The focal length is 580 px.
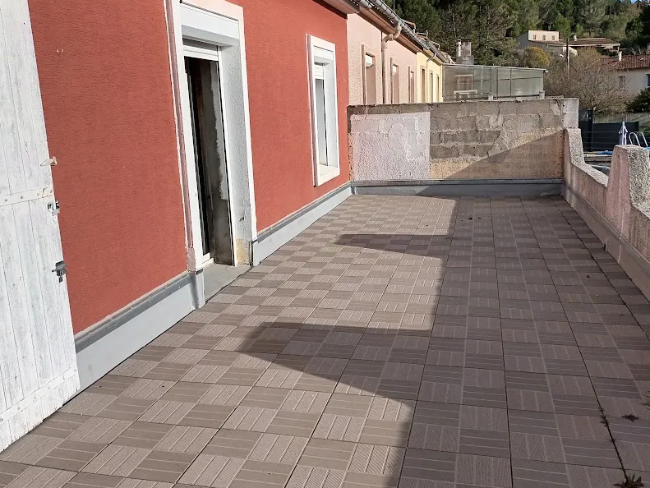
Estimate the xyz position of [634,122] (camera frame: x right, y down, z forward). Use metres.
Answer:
(16.15, -6.32, 29.90)

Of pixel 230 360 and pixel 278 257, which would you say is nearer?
pixel 230 360

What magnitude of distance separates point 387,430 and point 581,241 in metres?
4.84

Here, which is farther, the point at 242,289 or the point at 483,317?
the point at 242,289

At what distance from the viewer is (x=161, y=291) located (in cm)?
477

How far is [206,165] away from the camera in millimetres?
6358

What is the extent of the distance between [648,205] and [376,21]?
9.09m

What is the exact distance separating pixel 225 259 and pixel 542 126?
6.86m

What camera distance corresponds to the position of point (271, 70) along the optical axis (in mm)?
7216

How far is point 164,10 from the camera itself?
4.70 m

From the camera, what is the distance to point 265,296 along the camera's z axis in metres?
5.63

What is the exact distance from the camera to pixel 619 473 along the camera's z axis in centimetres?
276

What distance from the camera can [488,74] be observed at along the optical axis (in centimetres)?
2387

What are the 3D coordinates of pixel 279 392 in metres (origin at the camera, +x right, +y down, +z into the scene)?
(-0.29, 0.94, 3.74)

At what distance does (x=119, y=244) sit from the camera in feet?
13.8

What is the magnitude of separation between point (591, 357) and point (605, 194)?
11.9 feet

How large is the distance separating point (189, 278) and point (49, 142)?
1975mm

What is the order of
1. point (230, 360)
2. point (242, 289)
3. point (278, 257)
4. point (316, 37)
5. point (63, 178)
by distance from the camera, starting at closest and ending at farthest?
1. point (63, 178)
2. point (230, 360)
3. point (242, 289)
4. point (278, 257)
5. point (316, 37)

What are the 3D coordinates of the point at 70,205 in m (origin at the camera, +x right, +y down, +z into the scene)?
(-1.59, -0.24, 3.68)

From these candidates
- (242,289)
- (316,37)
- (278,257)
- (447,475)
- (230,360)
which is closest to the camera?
(447,475)

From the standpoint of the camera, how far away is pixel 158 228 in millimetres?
4690

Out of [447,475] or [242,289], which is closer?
[447,475]

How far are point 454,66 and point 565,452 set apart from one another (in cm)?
2461
